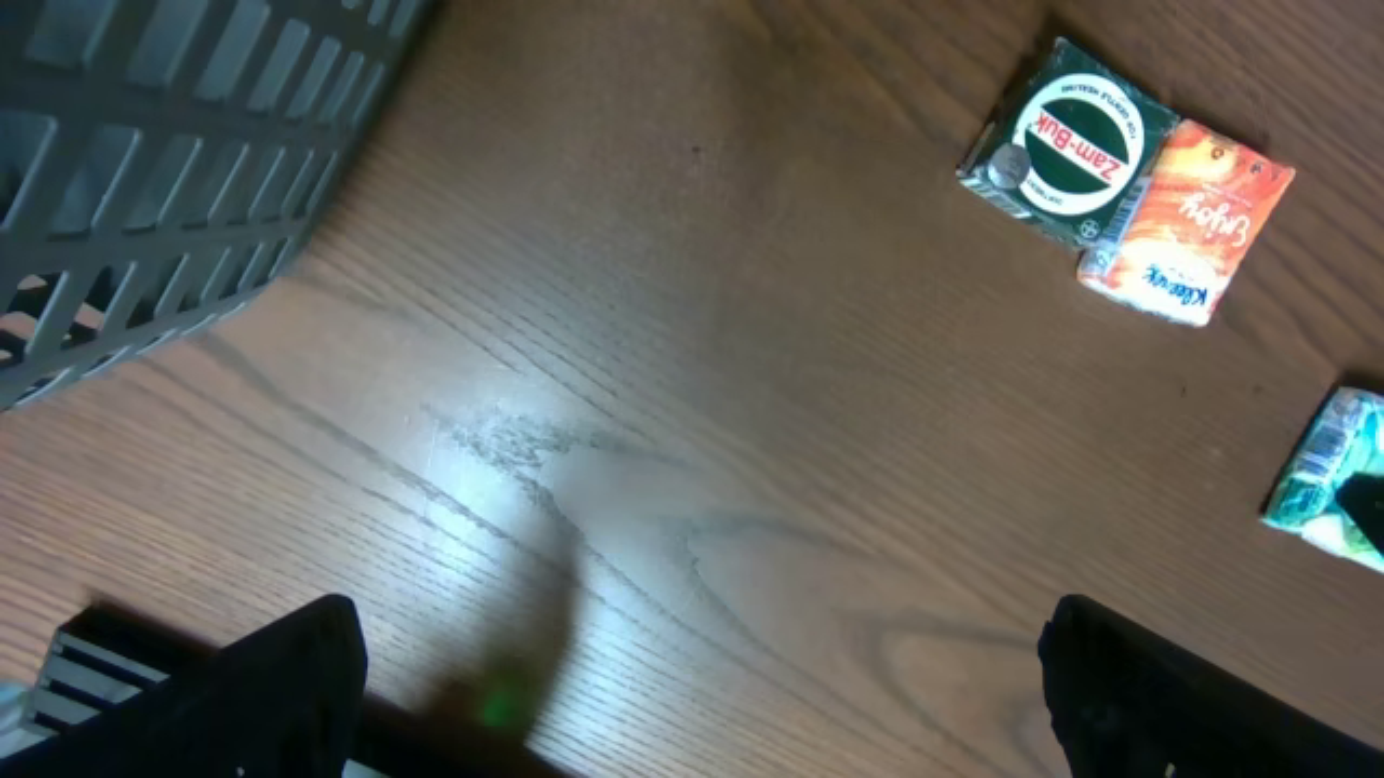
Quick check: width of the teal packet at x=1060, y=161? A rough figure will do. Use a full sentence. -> The width of the teal packet at x=1060, y=161 is 7 centimetres.
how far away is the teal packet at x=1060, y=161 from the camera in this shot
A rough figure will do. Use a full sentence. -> In this image, the depth of the teal packet at x=1060, y=161 is roughly 29 centimetres.
